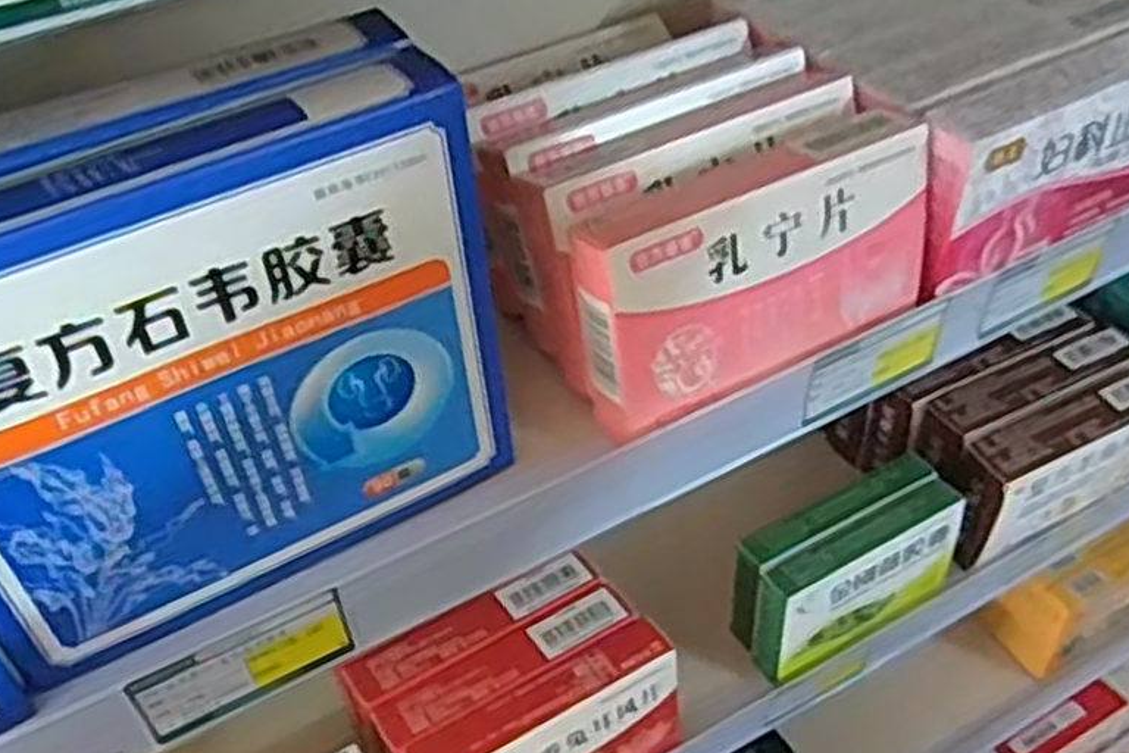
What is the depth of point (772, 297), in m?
0.387
